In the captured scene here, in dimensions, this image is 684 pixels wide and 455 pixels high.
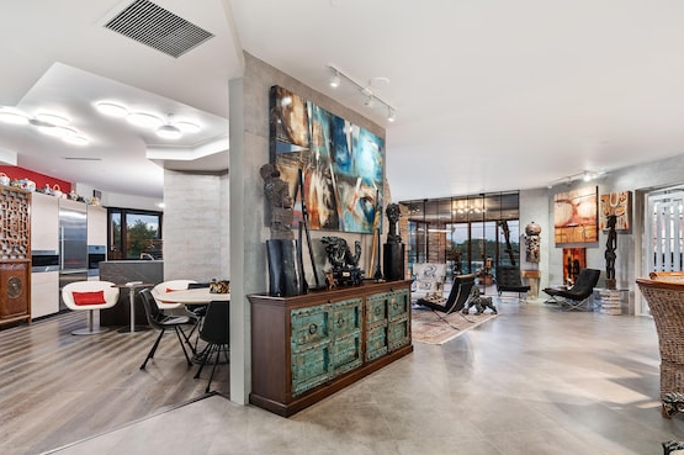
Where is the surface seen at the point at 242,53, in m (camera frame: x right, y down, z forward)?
(-0.84, -1.46, 3.06)

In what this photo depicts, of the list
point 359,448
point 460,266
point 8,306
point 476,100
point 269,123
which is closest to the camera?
point 359,448

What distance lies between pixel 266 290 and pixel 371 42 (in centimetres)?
235

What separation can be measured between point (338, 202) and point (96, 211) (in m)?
7.93

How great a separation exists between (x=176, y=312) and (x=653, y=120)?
23.8 ft

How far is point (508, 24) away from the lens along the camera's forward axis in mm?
2789

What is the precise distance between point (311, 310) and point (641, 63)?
12.6 ft

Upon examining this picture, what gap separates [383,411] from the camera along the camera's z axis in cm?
301

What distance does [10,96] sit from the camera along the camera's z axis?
3482 millimetres

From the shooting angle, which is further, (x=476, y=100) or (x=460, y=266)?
(x=460, y=266)

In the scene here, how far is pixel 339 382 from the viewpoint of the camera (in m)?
3.42

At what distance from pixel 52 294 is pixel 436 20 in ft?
27.9

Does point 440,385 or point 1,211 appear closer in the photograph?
point 440,385

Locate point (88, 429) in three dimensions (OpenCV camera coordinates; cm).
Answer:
(-193, 154, 274)

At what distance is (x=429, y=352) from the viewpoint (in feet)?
15.7

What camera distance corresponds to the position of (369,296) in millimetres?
3896

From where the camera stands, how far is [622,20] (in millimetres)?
2748

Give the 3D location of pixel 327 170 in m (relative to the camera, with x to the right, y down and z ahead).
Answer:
(-0.16, -0.62, 3.99)

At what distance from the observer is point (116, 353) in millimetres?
4746

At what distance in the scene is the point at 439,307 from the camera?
6225mm

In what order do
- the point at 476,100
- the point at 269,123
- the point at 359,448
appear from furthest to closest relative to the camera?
the point at 476,100
the point at 269,123
the point at 359,448

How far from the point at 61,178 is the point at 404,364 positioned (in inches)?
370

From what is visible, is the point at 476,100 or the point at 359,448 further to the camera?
the point at 476,100
